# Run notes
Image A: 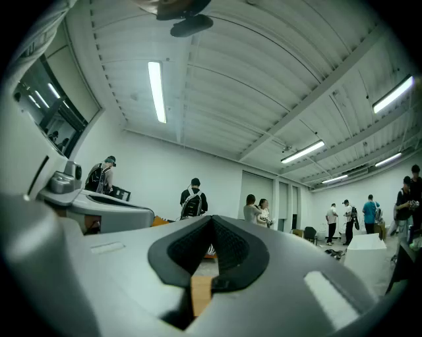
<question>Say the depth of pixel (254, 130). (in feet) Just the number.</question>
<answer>6.8</answer>
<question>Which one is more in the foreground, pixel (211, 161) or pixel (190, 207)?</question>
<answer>pixel (190, 207)</answer>
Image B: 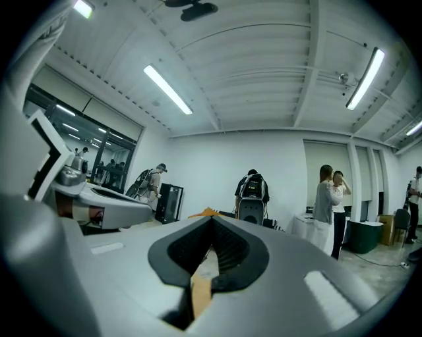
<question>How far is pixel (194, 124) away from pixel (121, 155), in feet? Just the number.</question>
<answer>7.8</answer>
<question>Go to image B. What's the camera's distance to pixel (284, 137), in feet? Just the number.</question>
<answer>6.8</answer>
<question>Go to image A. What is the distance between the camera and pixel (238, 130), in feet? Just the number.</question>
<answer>7.1</answer>
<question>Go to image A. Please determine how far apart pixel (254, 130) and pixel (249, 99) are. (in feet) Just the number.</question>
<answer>2.6</answer>
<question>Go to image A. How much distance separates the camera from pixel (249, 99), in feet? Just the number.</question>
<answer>4.7</answer>
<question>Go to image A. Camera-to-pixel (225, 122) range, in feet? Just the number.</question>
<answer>6.7</answer>
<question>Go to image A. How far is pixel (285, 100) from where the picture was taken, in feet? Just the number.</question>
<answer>4.1</answer>
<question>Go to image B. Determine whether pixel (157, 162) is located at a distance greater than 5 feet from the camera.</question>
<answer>yep</answer>
